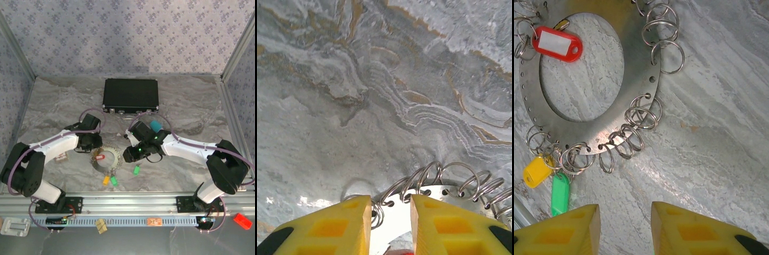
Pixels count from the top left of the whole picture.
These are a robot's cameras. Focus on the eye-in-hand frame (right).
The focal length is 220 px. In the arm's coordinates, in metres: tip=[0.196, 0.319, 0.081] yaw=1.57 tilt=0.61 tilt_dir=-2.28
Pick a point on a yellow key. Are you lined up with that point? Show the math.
Yellow key: pixel (537, 171)
Where the gripper would land if lowered straight down: (668, 177)
Offset right in the image ≈ -0.127 m
Offset up in the image ≈ -0.007 m, ignoring height (the point only appears above the landing spot because of the viewpoint)
Image right, in the arm's axes = (cos(yaw), sin(yaw)) = (cos(1.57), sin(1.57)) = (0.001, 1.000)
Image up, in the arm's axes = (-sin(yaw), cos(yaw)) = (-1.000, 0.001)
Move = offset right * image right + offset up * image up = -0.127 * (0.001, 1.000) + (-0.007) * (-1.000, 0.001) = (0.007, -0.127) m
Target = tip + move = (0.196, 0.319) + (0.007, -0.127) = (0.203, 0.192) m
Distance to move = sqrt(0.007^2 + (-0.127)^2) = 0.127 m
Lined up (within 0.02 m)? 0.127 >= 0.02, so no
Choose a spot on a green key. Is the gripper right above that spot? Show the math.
Green key: pixel (560, 193)
Where the gripper would land if lowered straight down: (668, 177)
Offset right in the image ≈ -0.100 m
Offset up in the image ≈ -0.025 m
Image right, in the arm's axes = (cos(yaw), sin(yaw)) = (cos(1.57), sin(1.57)) = (0.001, 1.000)
Image up, in the arm's axes = (-sin(yaw), cos(yaw)) = (-1.000, 0.001)
Move = offset right * image right + offset up * image up = -0.100 * (0.001, 1.000) + (-0.025) * (-1.000, 0.001) = (0.025, -0.100) m
Target = tip + move = (0.196, 0.319) + (0.025, -0.100) = (0.221, 0.219) m
Distance to move = sqrt(0.025^2 + (-0.100)^2) = 0.103 m
Lined up (within 0.02 m)? 0.103 >= 0.02, so no
